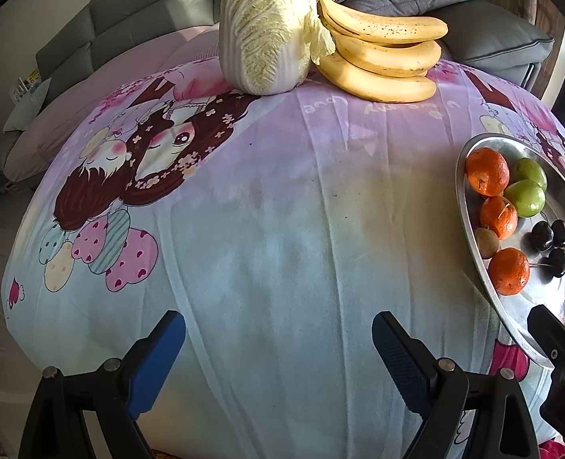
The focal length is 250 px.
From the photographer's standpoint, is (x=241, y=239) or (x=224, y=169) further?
(x=224, y=169)

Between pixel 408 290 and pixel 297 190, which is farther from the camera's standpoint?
pixel 297 190

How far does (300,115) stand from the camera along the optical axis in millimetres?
241

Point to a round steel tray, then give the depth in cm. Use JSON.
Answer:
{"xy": [474, 251], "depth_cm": 12.4}

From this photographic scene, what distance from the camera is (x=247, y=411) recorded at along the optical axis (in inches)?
4.84

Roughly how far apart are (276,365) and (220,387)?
1.64 inches

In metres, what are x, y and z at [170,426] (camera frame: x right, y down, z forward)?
(-0.080, 0.140, 0.119)

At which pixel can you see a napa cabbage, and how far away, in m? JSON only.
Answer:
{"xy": [266, 35], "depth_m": 0.186}

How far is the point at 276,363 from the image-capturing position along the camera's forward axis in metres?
0.138

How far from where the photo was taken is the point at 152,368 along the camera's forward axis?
7.0 cm

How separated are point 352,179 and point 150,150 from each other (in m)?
0.237

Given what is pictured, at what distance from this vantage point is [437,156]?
19.6 cm

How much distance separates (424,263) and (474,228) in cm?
6.3

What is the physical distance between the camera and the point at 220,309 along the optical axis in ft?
0.527

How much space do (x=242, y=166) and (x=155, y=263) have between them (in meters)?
0.116

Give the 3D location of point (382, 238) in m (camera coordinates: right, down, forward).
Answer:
(0.073, 0.006, 0.169)

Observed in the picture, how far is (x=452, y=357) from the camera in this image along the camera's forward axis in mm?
117

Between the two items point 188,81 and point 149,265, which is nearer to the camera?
point 149,265

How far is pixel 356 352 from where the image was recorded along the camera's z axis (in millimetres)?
134

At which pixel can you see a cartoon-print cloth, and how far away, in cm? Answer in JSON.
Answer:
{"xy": [278, 219], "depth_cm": 18.8}
